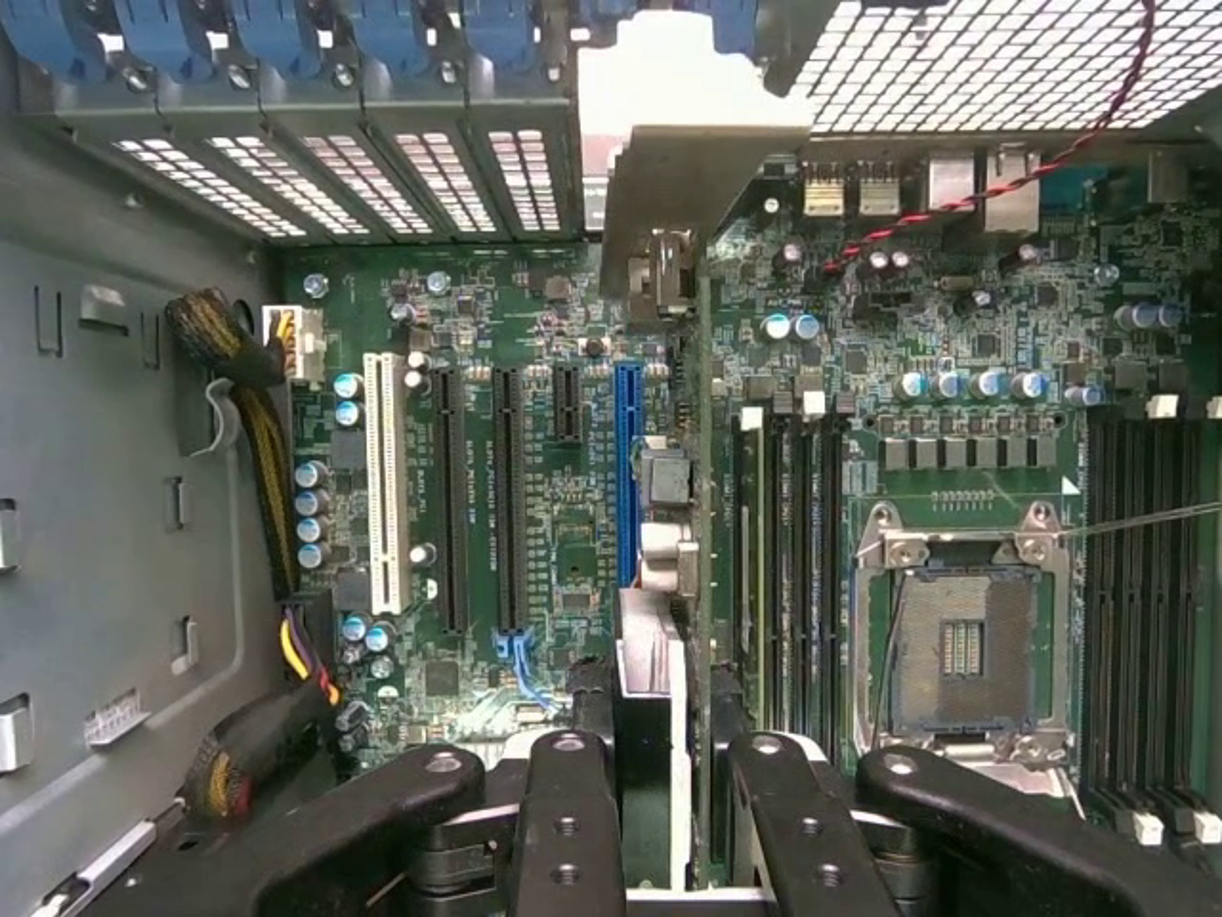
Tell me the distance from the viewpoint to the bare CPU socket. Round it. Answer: approximately 10 in
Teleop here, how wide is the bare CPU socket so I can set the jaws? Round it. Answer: approximately 2 in
